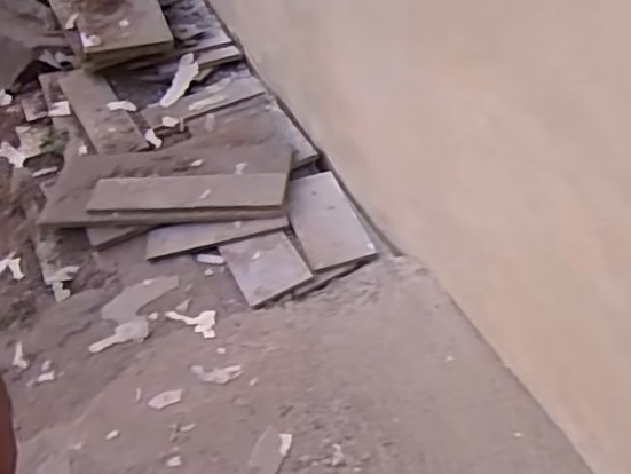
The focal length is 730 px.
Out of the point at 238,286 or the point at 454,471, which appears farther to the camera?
the point at 238,286

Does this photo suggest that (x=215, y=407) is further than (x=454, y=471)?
Yes

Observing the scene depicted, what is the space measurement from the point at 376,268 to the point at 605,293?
36.9 cm

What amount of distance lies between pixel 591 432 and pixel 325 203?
0.49 m

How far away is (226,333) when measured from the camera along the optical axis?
873mm

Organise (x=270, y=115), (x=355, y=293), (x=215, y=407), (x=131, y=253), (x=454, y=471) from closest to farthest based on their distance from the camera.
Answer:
(x=454, y=471), (x=215, y=407), (x=355, y=293), (x=131, y=253), (x=270, y=115)

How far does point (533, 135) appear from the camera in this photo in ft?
2.01

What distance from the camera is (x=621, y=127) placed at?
1.704 ft

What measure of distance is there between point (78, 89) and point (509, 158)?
907 mm

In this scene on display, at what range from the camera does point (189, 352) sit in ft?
2.81

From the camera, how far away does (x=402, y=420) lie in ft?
2.45

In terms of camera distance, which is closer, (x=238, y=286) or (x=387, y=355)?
(x=387, y=355)

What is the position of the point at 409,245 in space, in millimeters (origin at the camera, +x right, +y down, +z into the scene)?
(116, 11, 902)

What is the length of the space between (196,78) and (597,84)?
2.942 feet

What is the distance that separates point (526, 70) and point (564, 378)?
0.945 feet

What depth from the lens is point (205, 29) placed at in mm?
1436

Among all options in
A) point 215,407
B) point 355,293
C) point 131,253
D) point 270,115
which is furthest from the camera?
point 270,115

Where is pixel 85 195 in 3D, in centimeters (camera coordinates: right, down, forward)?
(-33.7, -6.1, 107.3)

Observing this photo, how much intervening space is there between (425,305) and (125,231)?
0.44m

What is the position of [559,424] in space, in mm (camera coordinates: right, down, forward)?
(236, 181, 706)

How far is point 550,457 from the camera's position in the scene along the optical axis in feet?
2.30

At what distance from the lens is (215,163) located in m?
1.09

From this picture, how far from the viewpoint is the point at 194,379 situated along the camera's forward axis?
2.666 ft
